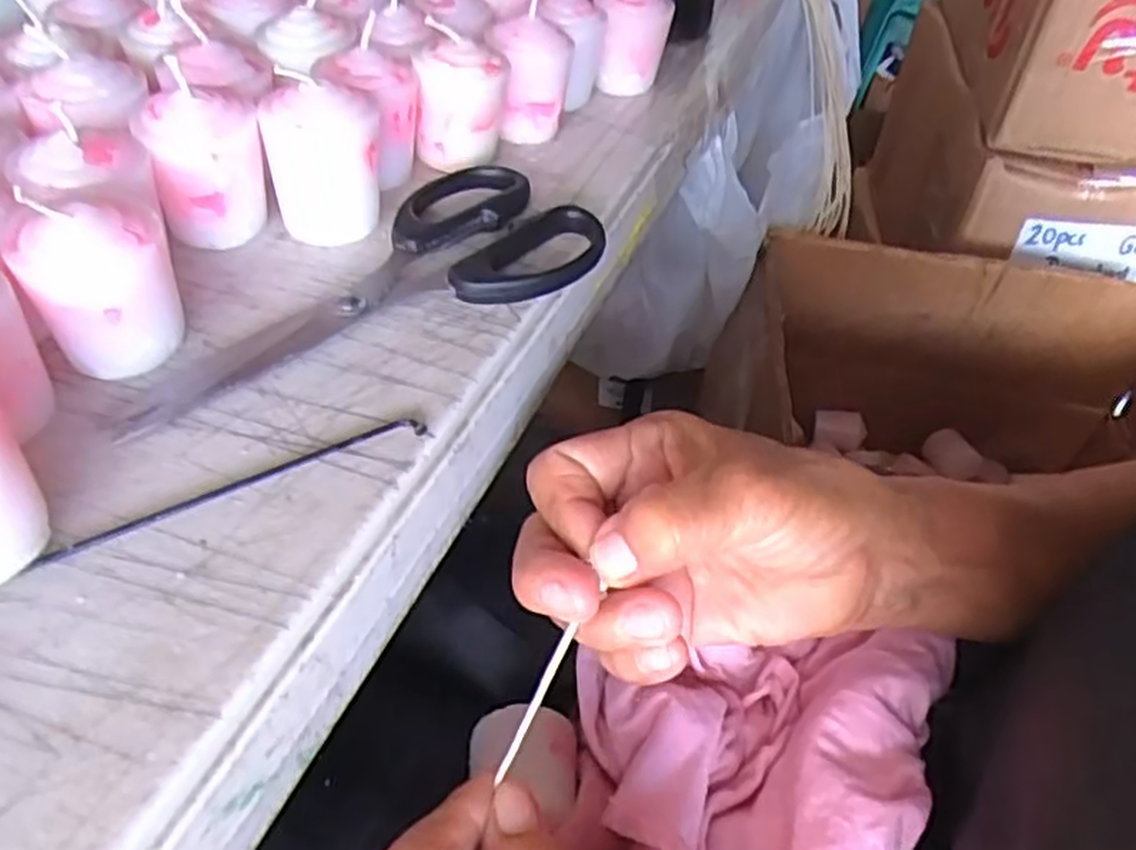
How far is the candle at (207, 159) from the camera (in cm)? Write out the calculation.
Edges: (198, 90), (199, 249)
True size across the view ≈ 5.4 cm
Apparent size = √((199 - 198)² + (249 - 90)²) = 159 px
Focal length ≈ 820 px
Depth = focal length × true size / apparent size = 820 × 5.4 / 159 = 27.8 cm
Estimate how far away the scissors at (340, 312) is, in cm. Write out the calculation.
Edges: (114, 423), (600, 259)
True size across the view ≈ 16.9 cm
Apparent size = √((600 - 114)² + (423 - 259)²) = 513 px
Depth = focal length × true size / apparent size = 820 × 16.9 / 513 = 27.0 cm
